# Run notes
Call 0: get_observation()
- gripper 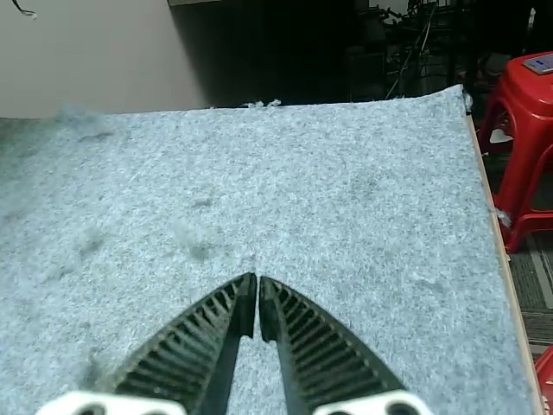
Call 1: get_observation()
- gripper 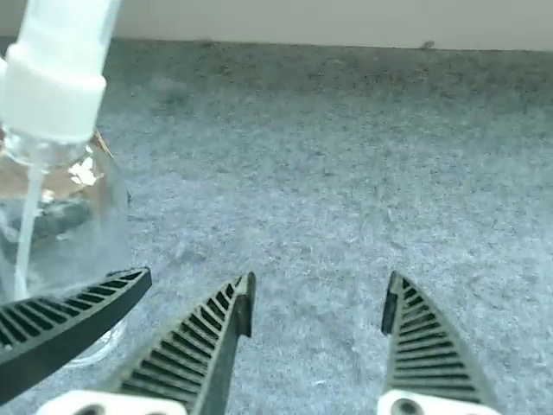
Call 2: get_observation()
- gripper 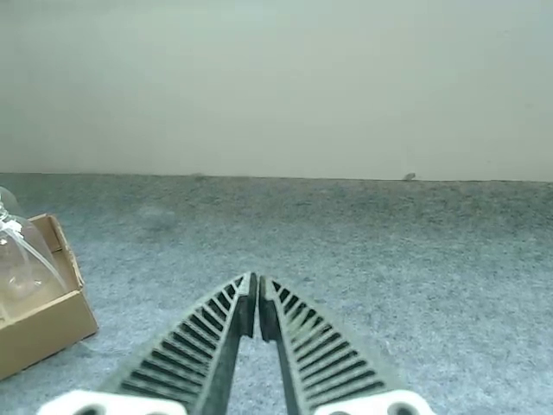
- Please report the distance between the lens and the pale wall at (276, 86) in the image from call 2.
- 43.6 centimeters
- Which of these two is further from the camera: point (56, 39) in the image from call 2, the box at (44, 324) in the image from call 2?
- Point (56, 39) in the image from call 2
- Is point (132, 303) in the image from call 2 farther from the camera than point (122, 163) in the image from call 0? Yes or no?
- No
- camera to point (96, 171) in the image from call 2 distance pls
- 56.4 centimeters
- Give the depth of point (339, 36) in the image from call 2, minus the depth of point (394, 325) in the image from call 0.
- 18.3 centimeters
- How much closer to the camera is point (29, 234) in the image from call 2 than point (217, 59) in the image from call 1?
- 18.1 centimeters
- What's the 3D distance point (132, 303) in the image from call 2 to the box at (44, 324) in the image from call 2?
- 6.6 centimeters
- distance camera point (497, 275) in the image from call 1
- 25.2 centimeters
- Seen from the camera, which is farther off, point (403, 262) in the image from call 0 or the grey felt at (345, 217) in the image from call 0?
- The grey felt at (345, 217) in the image from call 0
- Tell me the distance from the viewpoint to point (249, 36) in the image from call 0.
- 107.0 centimeters
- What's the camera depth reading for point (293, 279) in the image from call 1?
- 26.7 centimeters
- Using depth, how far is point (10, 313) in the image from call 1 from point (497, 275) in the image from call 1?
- 25.8 centimeters
